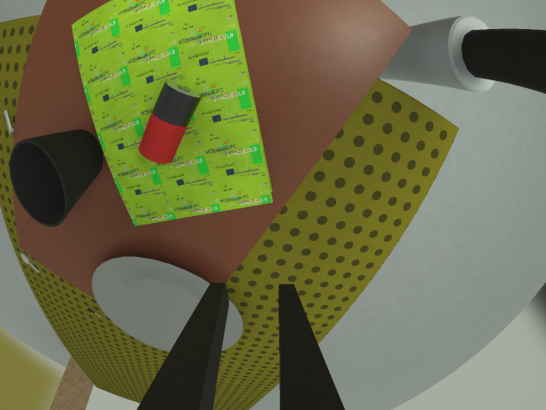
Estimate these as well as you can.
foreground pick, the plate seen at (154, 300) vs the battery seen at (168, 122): The battery.
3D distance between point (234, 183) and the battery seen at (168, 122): 86 mm.
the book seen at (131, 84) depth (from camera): 179 mm.
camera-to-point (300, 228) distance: 291 mm.
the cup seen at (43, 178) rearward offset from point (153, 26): 38 mm.
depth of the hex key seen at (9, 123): 190 mm.
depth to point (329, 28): 183 mm.
